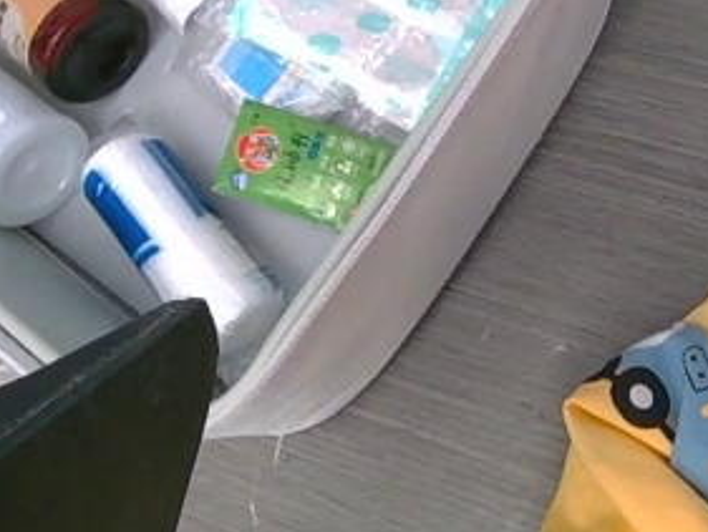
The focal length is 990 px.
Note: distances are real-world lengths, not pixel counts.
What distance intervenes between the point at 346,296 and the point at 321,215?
64 mm

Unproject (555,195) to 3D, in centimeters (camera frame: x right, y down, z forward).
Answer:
(7.1, -2.5, 34.1)

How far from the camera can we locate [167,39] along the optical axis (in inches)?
15.43

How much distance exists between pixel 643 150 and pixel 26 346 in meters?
0.205

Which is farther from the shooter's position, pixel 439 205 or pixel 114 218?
pixel 114 218

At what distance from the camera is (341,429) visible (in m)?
0.356

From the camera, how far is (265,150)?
13.54 inches

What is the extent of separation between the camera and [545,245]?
1.115 feet

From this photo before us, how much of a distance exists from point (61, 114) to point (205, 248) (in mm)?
81

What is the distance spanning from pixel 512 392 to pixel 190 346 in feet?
0.678

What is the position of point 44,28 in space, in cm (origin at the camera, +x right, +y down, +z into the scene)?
(-10.7, -8.3, 36.1)

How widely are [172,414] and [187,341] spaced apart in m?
0.011

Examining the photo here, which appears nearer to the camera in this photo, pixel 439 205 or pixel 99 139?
pixel 439 205

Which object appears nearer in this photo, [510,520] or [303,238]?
[510,520]

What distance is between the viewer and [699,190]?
1.063ft

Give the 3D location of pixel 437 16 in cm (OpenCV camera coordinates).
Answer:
(2.9, -8.7, 34.3)

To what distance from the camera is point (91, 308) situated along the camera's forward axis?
35.8 cm

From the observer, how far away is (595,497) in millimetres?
303

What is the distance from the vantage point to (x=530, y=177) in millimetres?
345

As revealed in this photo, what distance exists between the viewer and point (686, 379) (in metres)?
0.294

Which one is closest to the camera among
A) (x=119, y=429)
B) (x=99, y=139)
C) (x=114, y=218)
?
(x=119, y=429)

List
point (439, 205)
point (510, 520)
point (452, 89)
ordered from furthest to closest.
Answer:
point (510, 520) > point (439, 205) > point (452, 89)

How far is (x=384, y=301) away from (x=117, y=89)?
0.154 meters
